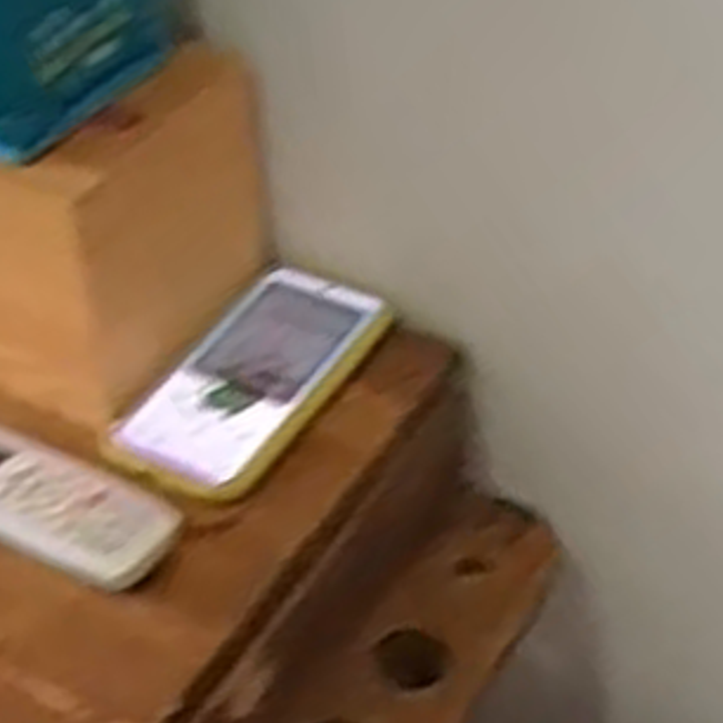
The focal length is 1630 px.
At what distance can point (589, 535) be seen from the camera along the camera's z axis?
1.018 meters

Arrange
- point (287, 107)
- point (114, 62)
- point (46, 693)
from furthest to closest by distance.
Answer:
point (287, 107) → point (114, 62) → point (46, 693)

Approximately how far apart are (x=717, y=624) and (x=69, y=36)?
1.634 ft

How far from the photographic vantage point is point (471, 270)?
100.2cm

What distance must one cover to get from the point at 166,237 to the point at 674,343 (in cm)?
34.1

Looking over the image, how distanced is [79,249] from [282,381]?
0.445 feet

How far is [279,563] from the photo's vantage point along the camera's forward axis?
0.783 m

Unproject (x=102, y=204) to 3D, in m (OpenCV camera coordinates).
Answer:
(-0.123, -0.075, 0.767)

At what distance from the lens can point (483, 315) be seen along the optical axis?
100.9 cm

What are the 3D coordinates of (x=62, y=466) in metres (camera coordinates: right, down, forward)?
(-0.148, 0.052, 0.799)

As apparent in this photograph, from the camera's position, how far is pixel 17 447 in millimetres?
814

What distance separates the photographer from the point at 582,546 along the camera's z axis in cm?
101.8

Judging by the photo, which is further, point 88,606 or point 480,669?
point 480,669

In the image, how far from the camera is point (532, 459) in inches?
40.26

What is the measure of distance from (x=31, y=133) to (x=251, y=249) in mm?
144

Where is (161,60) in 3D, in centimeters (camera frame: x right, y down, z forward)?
(-10.6, -16.0, 85.3)

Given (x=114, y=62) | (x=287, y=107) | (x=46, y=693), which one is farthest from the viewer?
(x=287, y=107)

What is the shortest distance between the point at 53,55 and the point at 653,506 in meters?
0.453

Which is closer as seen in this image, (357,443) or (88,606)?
(88,606)

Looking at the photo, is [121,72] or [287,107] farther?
[287,107]

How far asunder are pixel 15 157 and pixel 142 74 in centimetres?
8.5

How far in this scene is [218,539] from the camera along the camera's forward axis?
793 millimetres

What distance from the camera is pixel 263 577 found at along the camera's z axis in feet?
2.561
